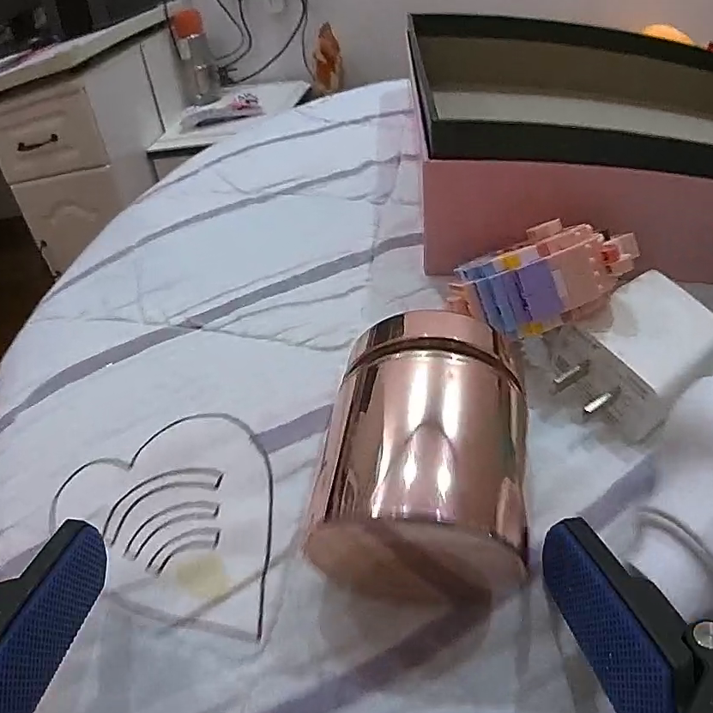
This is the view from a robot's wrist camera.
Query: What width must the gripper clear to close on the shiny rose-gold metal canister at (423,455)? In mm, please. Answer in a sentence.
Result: Edge to edge, the shiny rose-gold metal canister at (423,455) spans 42 millimeters.
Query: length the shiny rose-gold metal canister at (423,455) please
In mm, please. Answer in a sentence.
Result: A ruler laid along the shiny rose-gold metal canister at (423,455) would read about 66 millimeters.
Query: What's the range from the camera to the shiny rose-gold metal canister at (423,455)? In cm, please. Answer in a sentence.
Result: From the lens, the shiny rose-gold metal canister at (423,455) is about 9.3 centimeters away.
